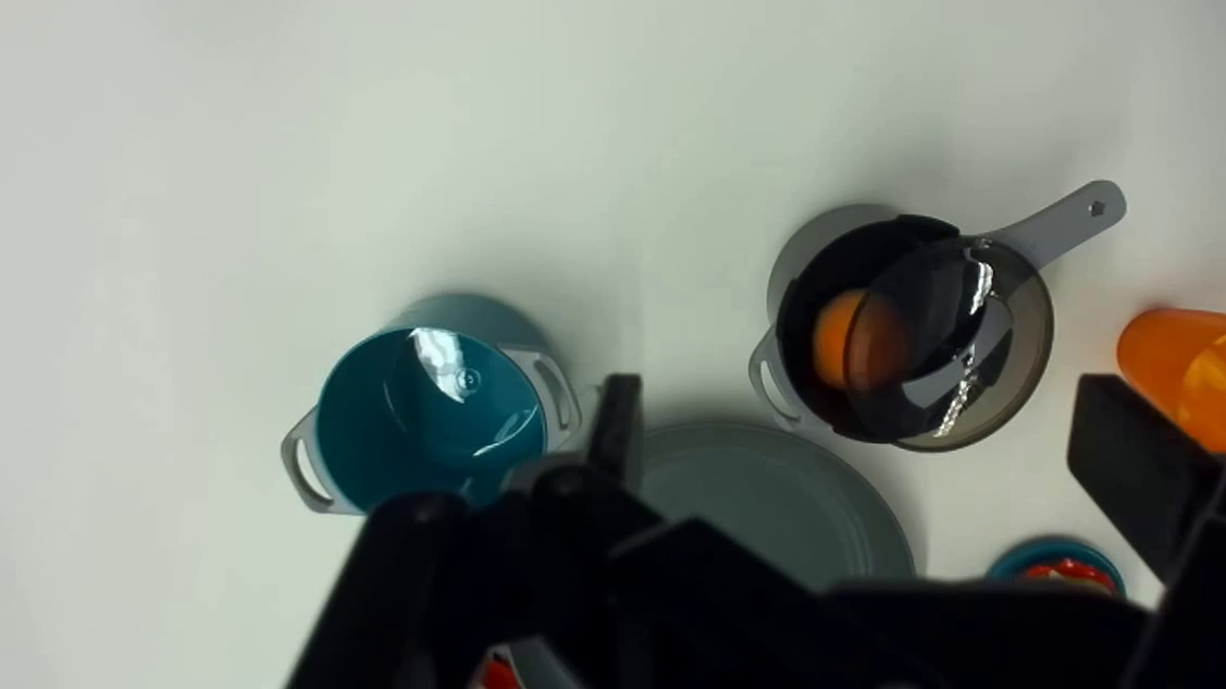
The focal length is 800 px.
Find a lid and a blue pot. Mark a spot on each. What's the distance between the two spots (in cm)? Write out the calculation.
Lid: at (950, 336), depth: about 38.5 cm
Blue pot: at (447, 398), depth: about 48.1 cm
Offset in the image plane: about 27.6 cm
Depth offset = 48.1 - 38.5 = 9.6 cm
Total distance = sqrt(offset in the image plane^2 + depth offset^2) = sqrt(27.6^2 + 9.6^2) = 29.2 cm
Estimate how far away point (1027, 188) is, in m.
0.457
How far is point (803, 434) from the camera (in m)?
0.480
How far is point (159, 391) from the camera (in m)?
0.475
